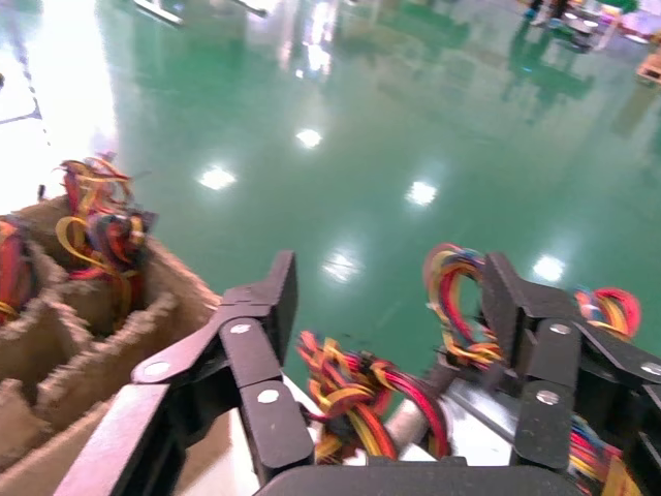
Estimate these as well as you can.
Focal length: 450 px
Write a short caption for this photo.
Robot gripper fingers over bundles of colourful wires, with a divided cardboard box to the left and a shiny green floor beyond.
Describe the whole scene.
Two black jointed gripper fingers reach in from the bottom of the view, with bundles of red, yellow, orange and black wires around them. On the left is a cardboard box with dividers that holds more wire bundles. Behind everything is a glossy green floor reflecting bright lights, with some blurry objects at the far edge.
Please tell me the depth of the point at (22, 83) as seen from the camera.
176.1 cm
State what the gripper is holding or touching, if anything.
The gripper's fingers are open with nothing held between their tips, though it's unclear whether they touch the wires near them.
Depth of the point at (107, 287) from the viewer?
49.1 cm
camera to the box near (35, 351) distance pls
46.3 cm
